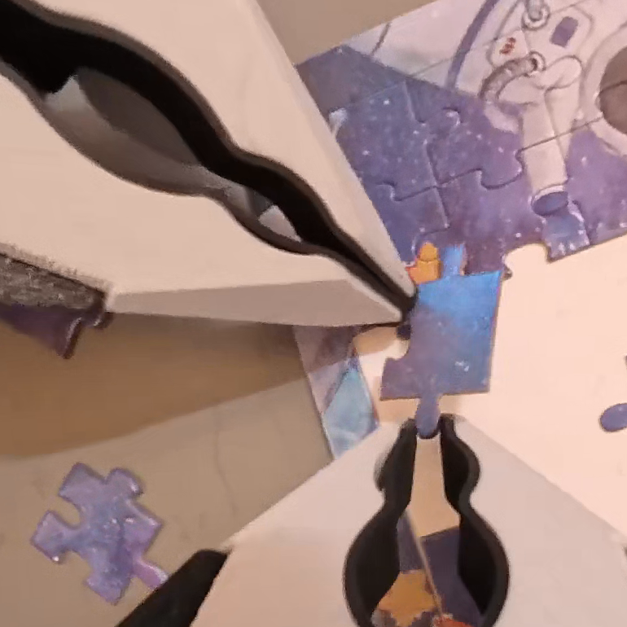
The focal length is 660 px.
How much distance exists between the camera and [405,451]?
122 mm

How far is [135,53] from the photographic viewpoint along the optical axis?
0.414 feet

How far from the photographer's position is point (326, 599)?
0.080 metres

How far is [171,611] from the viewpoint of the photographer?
0.082 metres

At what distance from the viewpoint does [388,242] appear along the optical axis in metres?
0.153

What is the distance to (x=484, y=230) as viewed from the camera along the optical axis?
0.166m
